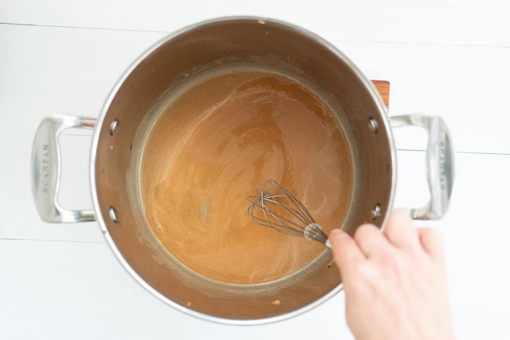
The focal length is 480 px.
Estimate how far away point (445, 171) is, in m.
0.364
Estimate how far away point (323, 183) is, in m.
0.451
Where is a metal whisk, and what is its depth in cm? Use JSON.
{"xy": [284, 213], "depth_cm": 45.7}
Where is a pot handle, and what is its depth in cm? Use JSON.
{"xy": [52, 168], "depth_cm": 36.2}
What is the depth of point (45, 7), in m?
0.471
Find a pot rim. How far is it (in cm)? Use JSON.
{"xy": [102, 117], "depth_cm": 36.4}
